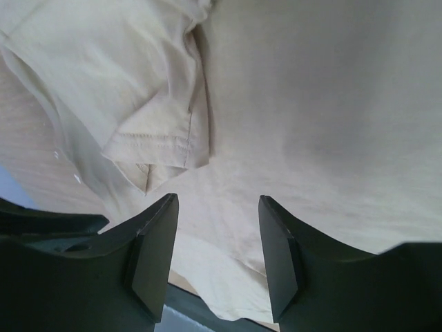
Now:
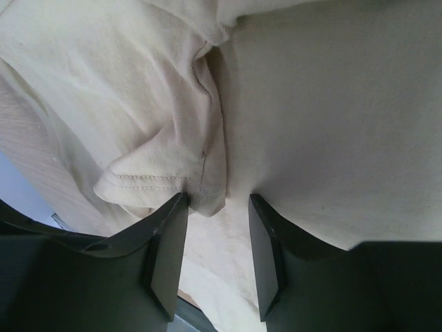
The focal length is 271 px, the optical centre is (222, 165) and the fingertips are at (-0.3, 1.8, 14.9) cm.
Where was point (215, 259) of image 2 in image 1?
[206, 224]
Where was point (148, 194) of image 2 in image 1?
[145, 151]
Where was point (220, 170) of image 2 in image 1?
[203, 126]
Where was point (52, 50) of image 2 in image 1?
[68, 44]
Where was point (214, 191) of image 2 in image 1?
[199, 143]
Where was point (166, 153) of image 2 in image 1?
[161, 109]
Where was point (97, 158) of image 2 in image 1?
[99, 140]
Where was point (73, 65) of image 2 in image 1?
[86, 54]
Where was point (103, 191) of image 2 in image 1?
[108, 151]
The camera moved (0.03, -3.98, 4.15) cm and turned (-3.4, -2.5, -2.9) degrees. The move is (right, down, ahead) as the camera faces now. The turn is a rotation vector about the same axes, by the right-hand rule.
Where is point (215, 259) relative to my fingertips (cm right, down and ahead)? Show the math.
In image 1: (206, 224)
Lens distortion: small
Without the rotation = (206, 224) rotated by (3.4, 2.5, 2.9) degrees = (215, 207)
Shift in y = 207 - 259 = -52 px
Pixels from centre = 207 - 165 = 42 px
Depth = (focal length * move down - pixels from centre * move ahead) / shift = (271 * (-3.98) - 42 * 4.15) / (-52) = (-1078.58 - 174.3) / (-52) = -1252.88 / (-52) = 24.1 cm
Right of the camera = (x - centre x) * depth / focal length = (215 - 222) * 24.1 / 271 = -0.6 cm
Down from the camera = (y - centre y) * depth / focal length = (259 - 165) * 24.1 / 271 = 8.4 cm
From the fingertips = (right, down, depth) - fingertips = (-0.6, 8.4, 24.1) - (-0.3, 1.8, 14.9) = (-0.3, 6.6, 9.2) cm
Would closing now pinch that exact spot? no
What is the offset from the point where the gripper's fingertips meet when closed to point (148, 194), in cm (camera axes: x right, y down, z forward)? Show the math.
In image 1: (145, 151)
Lens distortion: small
Without the rotation = (145, 151) rotated by (3.4, 2.5, 2.9) degrees = (158, 131)
Shift in y = 131 - 194 = -63 px
Pixels from centre = 131 - 165 = -34 px
Depth = (focal length * move down - pixels from centre * move ahead) / shift = (271 * (-3.98) - (-34) * 4.15) / (-63) = (-1078.58 - (-141.1)) / (-63) = -937.48 / (-63) = 14.9 cm
Right of the camera = (x - centre x) * depth / focal length = (148 - 222) * 14.9 / 271 = -4.1 cm
Down from the camera = (y - centre y) * depth / focal length = (194 - 165) * 14.9 / 271 = 1.6 cm
From the fingertips = (right, down, depth) - fingertips = (-4.1, 1.6, 14.9) - (-0.3, 1.8, 14.9) = (-3.8, -0.2, 0.0) cm
Would closing now pinch that exact spot? maybe
